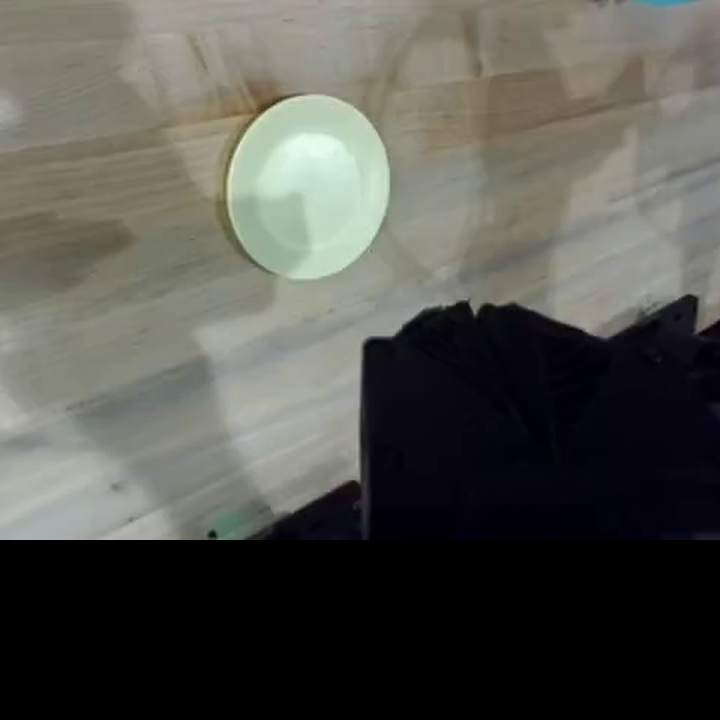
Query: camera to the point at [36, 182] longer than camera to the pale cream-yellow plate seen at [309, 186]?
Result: no
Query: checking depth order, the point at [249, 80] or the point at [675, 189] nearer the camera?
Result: the point at [249, 80]
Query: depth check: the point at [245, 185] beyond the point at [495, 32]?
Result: no
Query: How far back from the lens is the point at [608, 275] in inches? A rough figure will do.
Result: 22 in
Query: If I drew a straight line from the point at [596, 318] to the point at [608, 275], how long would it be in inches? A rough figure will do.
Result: 2 in
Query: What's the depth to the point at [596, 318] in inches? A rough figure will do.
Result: 23 in
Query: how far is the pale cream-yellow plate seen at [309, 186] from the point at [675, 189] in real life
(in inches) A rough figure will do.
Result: 18 in
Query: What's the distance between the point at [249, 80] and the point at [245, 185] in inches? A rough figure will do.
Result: 2 in
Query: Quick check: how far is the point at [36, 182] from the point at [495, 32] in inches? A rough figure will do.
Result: 13 in
